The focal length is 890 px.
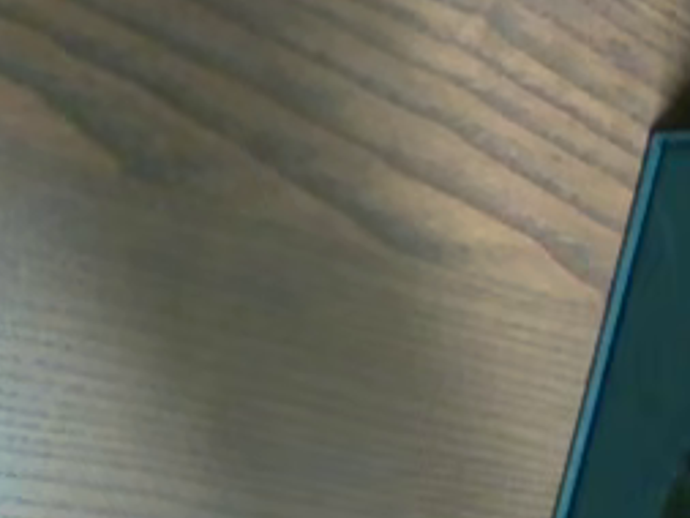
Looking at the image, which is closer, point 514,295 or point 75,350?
point 75,350

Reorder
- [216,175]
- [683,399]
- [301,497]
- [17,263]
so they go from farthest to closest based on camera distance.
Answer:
[683,399] → [301,497] → [216,175] → [17,263]

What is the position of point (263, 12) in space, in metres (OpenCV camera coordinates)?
(-0.021, -0.062, 0.218)

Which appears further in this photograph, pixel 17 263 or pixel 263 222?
pixel 263 222

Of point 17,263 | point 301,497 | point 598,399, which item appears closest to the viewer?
point 17,263

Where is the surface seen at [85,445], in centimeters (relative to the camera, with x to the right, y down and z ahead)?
(-6.2, 4.4, 20.9)

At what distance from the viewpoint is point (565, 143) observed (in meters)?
0.27

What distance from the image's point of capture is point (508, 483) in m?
0.28

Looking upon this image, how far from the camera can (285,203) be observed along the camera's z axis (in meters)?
0.23

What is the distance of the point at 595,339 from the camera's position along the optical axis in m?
0.29

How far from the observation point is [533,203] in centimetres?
27.0

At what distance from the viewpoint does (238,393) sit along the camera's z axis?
8.99 inches

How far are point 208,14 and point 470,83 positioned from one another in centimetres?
8.1

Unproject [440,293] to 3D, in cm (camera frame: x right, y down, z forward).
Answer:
(2.6, 0.9, 25.7)

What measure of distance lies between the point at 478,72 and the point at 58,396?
5.68 inches

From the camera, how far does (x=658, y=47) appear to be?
0.29 metres

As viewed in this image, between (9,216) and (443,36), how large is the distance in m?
0.13

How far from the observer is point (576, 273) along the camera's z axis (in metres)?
0.28

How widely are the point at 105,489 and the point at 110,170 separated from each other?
3.02 inches

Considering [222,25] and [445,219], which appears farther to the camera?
[445,219]

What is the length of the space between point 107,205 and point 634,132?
0.17 metres

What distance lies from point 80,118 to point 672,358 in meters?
0.18

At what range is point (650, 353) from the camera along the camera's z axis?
0.906 ft
